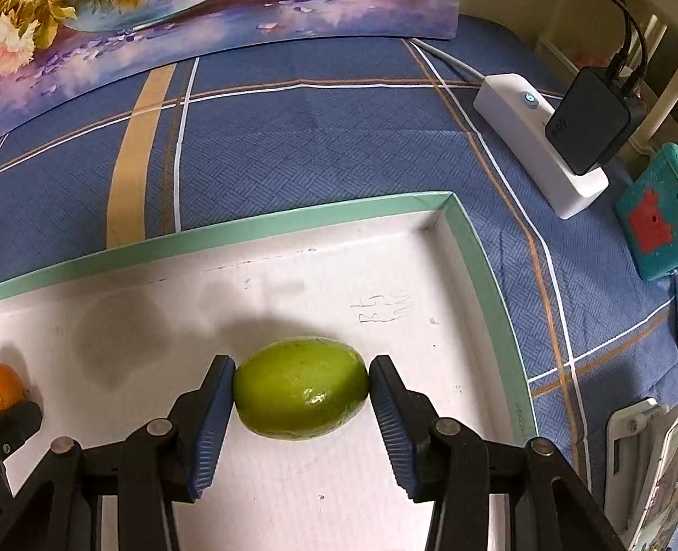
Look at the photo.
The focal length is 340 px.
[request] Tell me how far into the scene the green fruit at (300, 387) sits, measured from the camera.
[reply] 0.100 meters
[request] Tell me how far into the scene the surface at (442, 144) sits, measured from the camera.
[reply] 0.202 meters
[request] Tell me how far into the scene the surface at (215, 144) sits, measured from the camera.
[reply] 0.183 meters
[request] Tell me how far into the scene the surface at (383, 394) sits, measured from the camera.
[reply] 0.099 meters
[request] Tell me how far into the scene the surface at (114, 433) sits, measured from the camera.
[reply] 0.120 meters
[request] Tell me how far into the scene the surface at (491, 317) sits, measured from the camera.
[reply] 0.138 meters
